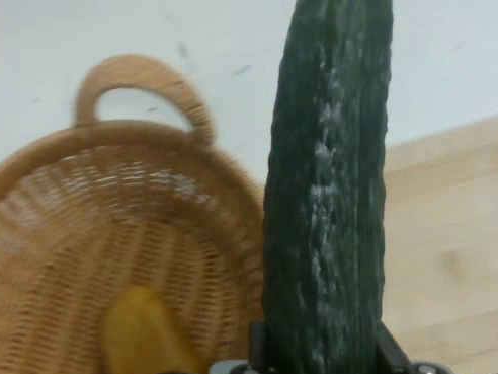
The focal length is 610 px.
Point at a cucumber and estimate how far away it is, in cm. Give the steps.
Pixel: (328, 233)
Edges: (266, 220), (383, 224)
Span in pixels = sqrt((383 - 266)**2 + (224 - 220)**2) = 117 px
Physical span ~ 3.0 cm
Depth = focal length * physical span / span in pixels = 610 * 3.0 / 117 = 15.6 cm
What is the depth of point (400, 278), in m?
0.430
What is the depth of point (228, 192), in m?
0.424
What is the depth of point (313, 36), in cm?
15.8
